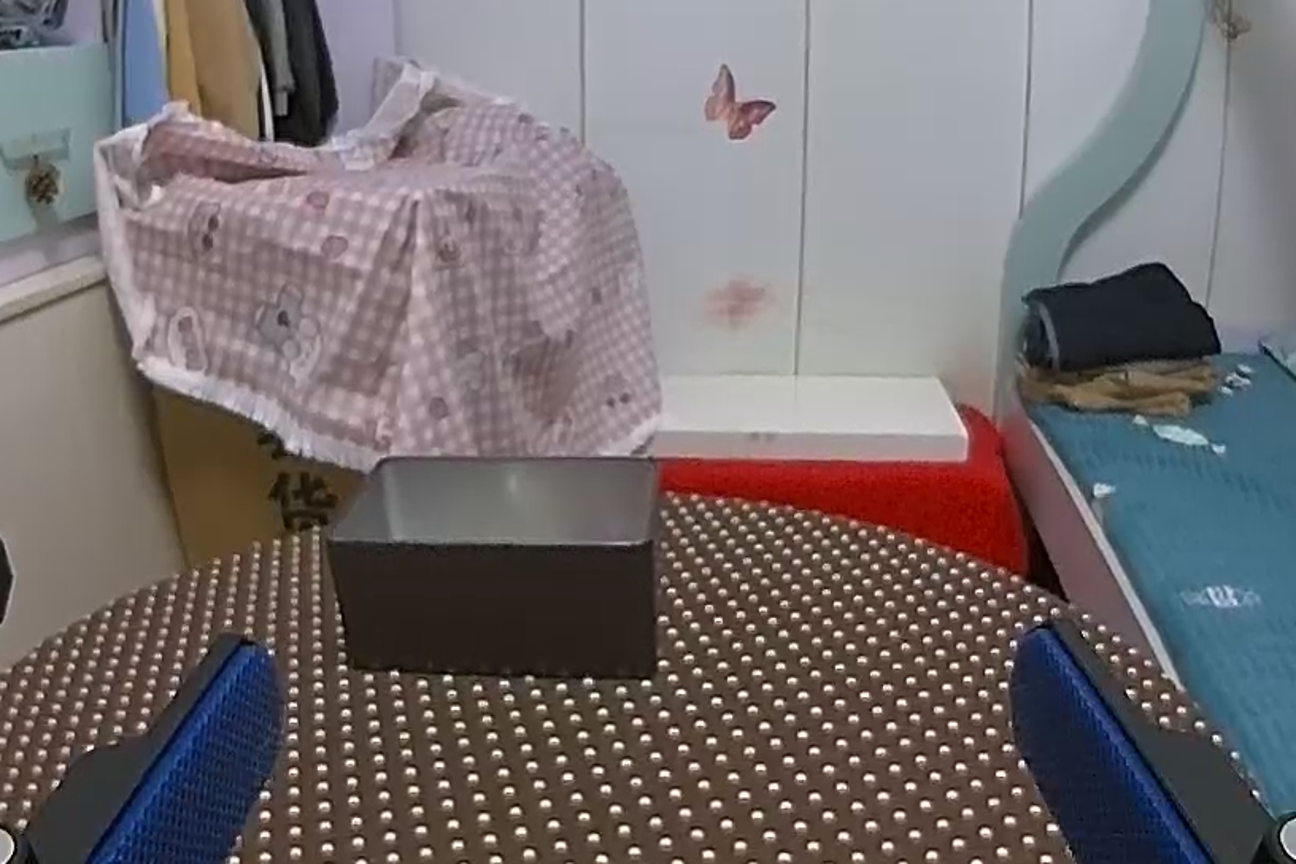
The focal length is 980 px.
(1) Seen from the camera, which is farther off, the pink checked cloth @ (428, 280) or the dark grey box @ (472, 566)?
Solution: pink checked cloth
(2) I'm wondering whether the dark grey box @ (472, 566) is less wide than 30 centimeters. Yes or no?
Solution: Yes.
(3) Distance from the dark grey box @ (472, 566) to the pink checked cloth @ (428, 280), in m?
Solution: 0.699
